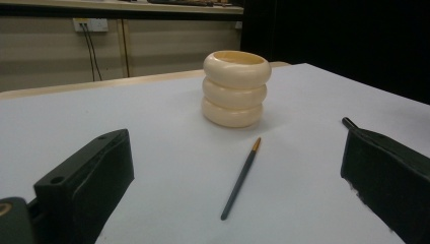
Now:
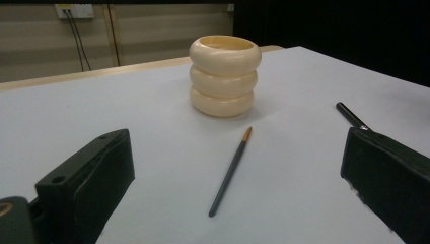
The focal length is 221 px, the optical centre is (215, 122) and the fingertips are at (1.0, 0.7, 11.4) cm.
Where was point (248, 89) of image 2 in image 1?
[258, 102]
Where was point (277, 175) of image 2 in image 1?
[285, 183]
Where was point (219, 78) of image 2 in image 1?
[231, 90]
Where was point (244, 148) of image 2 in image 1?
[254, 156]
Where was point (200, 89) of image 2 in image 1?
[211, 101]
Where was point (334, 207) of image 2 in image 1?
[339, 213]
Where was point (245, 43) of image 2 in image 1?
[256, 58]
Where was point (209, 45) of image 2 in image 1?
[222, 59]
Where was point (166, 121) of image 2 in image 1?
[178, 129]
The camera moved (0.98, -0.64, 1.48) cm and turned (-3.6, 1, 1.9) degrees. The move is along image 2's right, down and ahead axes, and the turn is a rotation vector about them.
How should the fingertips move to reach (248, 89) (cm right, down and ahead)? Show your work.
Match in image 1: (258, 102)
Lens distortion: small
With the camera's turn undone = (258, 102) rotated by (3.6, -1, -1.9) degrees = (253, 87)
Shift in x = 253 - 248 = 5 px, too small to triangulate
Depth ≈ 31.7 cm
Right of the camera = (x - centre x) · depth / focal length = (248 - 215) · 31.7 / 221 = 4.7 cm
Down from the camera = (y - centre y) · depth / focal length = (89 - 122) · 31.7 / 221 = -4.7 cm
Offset = (right, down, depth) - fingertips = (4.7, -4.7, 31.7) - (1.0, 0.7, 11.4) = (3.7, -5.4, 20.3) cm
If I closed now, would that point be between the fingertips? no
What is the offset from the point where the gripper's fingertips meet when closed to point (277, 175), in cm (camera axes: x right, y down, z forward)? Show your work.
Match in image 1: (285, 183)
Lens distortion: small
With the camera's turn undone = (285, 183) rotated by (3.6, -1, -1.9) degrees = (281, 166)
Shift in y = 166 - 175 = -9 px, too small to triangulate
Depth ≈ 24.1 cm
Right of the camera = (x - centre x) · depth / focal length = (277 - 215) · 24.1 / 221 = 6.8 cm
Down from the camera = (y - centre y) · depth / focal length = (175 - 122) · 24.1 / 221 = 5.8 cm
Offset = (right, down, depth) - fingertips = (6.8, 5.8, 24.1) - (1.0, 0.7, 11.4) = (5.8, 5.1, 12.7) cm
If I closed now, would that point be between the fingertips? no
